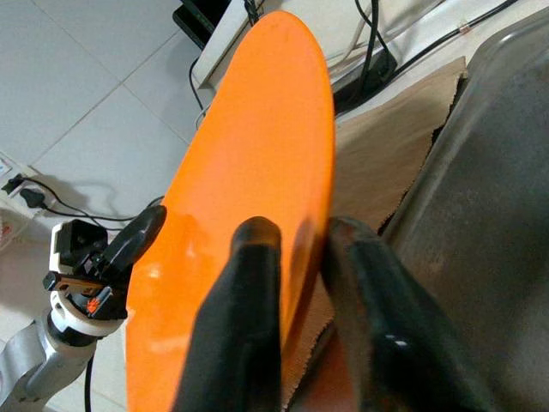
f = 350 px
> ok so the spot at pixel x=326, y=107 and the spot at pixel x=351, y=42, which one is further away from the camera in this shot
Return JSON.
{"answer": "spot at pixel x=351, y=42"}
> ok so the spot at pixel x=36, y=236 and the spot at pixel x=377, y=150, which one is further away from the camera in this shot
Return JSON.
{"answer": "spot at pixel x=36, y=236"}
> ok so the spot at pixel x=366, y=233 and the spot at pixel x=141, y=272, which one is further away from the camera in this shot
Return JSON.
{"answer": "spot at pixel x=141, y=272"}
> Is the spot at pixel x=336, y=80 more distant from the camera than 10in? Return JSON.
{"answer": true}
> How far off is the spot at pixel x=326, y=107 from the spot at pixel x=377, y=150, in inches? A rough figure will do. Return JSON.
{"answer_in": 10}
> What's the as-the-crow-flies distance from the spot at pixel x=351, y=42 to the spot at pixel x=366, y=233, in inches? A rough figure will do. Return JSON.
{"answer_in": 19}
